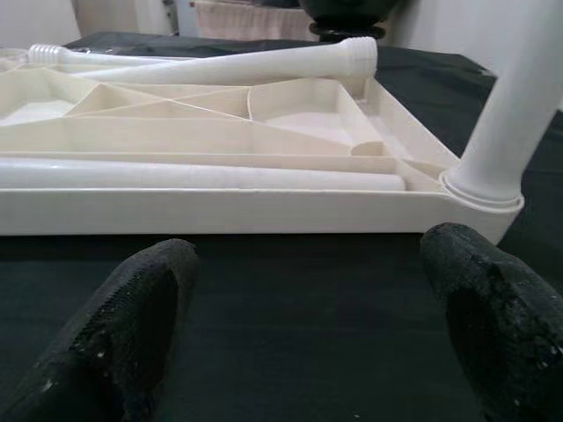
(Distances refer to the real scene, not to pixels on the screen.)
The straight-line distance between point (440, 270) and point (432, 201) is 6 inches.
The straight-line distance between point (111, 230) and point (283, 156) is 5 inches.
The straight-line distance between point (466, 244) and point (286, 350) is 5 inches.
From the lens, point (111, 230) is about 9 inches away.
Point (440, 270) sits 4 inches from the camera.
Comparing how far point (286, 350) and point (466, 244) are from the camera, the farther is point (286, 350).
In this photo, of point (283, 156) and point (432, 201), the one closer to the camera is point (432, 201).
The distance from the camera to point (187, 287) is 4 inches.
